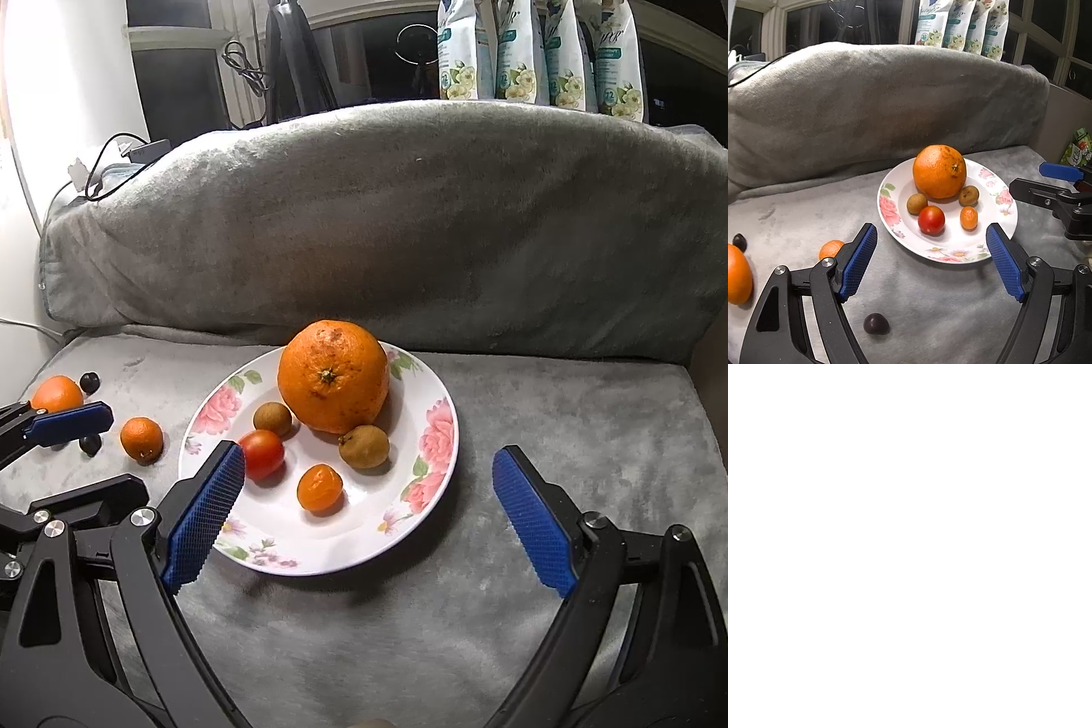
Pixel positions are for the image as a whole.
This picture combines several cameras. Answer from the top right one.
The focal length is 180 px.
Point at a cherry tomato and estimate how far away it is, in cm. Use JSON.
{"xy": [931, 219], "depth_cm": 19.7}
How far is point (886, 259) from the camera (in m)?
0.180
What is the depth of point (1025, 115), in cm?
35.5
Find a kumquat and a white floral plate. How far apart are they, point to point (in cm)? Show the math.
Kumquat: at (969, 217), depth ~ 21.2 cm
White floral plate: at (1005, 217), depth ~ 21.3 cm
Difference in the image plane ~ 4.9 cm
Depth difference = 21.3 - 21.2 = 0.1 cm
Distance = sqrt(difference in the image plane**2 + depth difference**2) = sqrt(4.9**2 + 0.1**2) = 4.9 cm
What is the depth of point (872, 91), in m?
0.199
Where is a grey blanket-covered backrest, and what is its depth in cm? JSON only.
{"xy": [864, 106], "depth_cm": 20.6}
